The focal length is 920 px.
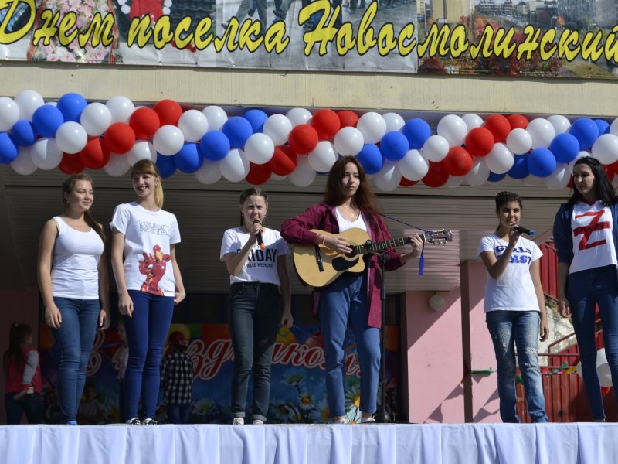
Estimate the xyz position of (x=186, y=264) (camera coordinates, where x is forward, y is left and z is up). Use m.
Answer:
(11.77, 1.57, -0.41)

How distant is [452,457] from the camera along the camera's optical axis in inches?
196

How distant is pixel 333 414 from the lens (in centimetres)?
554

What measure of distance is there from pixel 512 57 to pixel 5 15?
4.16 metres

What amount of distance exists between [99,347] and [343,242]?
25.8 ft

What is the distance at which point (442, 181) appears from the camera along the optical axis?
7387mm

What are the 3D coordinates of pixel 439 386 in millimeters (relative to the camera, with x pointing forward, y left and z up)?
(13266, -1887, -2220)

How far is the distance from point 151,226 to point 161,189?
305mm

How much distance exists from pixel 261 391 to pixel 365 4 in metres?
3.43

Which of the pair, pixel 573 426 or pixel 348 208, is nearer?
pixel 573 426

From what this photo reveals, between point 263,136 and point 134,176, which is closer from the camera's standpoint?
point 134,176

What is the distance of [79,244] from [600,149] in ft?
13.6

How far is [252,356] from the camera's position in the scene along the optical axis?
19.7ft

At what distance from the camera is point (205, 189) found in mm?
8648

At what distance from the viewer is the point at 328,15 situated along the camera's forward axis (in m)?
7.59

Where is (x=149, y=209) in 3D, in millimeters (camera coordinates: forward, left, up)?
(5840, 1012, 145)

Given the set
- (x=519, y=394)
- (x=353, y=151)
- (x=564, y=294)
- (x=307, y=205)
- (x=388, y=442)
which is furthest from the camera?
(x=519, y=394)

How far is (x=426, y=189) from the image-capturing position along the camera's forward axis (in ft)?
28.7

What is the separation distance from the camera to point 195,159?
276 inches

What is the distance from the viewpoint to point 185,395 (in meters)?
10.5

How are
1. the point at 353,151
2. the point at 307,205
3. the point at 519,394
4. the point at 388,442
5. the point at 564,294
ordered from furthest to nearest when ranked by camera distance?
the point at 519,394, the point at 307,205, the point at 353,151, the point at 564,294, the point at 388,442

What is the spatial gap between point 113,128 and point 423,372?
7719mm

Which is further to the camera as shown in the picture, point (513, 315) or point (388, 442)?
point (513, 315)
